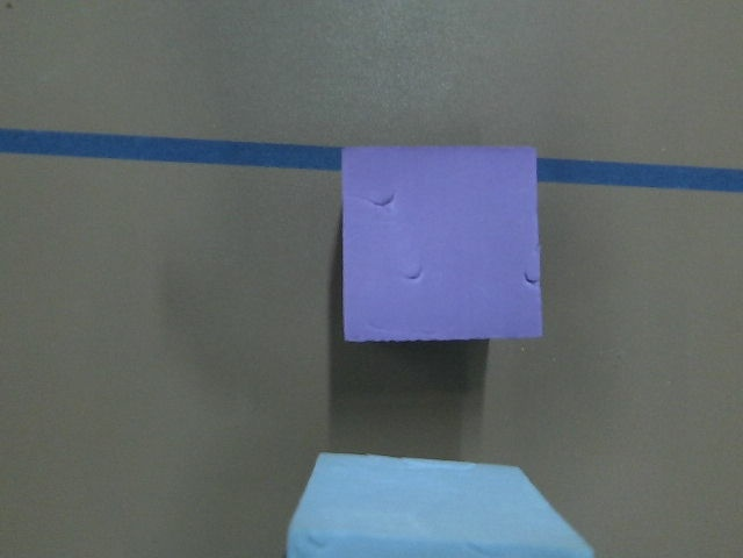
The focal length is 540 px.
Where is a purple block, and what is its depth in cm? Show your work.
Location: (442, 231)
Edge pixels: (344, 244), (538, 241)
Size in pixels = √((538 - 344)² + (244 - 241)²) = 194 px
True size ≈ 6.0 cm
Distance from the camera = focal length × true size / size in pixels = 540 × 6.0 / 194 = 16.7 cm
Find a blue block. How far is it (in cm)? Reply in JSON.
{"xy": [367, 506], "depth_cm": 13.8}
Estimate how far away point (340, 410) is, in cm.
22.0
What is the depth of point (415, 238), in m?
0.16
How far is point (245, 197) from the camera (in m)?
0.22
